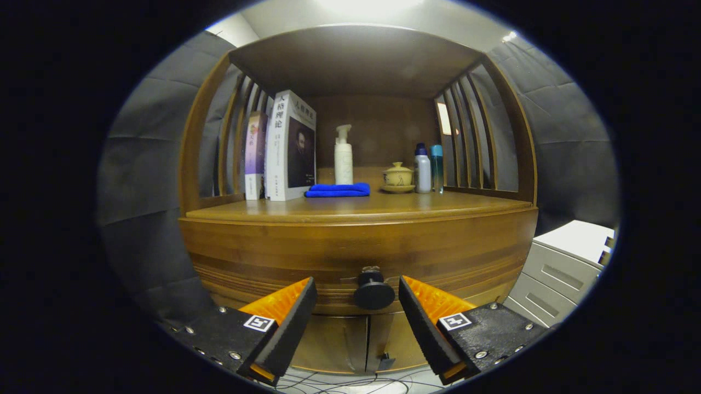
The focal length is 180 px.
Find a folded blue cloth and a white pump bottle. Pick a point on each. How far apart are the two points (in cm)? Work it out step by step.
Folded blue cloth: pixel (338, 190), depth: about 37.2 cm
White pump bottle: pixel (343, 157), depth: about 41.4 cm
Difference across the image: about 9.5 cm
Depth difference = 41.4 - 37.2 = 4.2 cm
Total distance = sqrt(difference across the image^2 + depth difference^2) = sqrt(9.5^2 + 4.2^2) = 10.4 cm
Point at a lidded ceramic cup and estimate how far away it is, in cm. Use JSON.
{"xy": [398, 177], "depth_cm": 39.9}
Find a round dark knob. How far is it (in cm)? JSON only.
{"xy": [374, 294], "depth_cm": 14.4}
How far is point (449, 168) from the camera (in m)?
0.467
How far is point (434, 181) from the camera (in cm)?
43.6
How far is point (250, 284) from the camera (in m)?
0.176
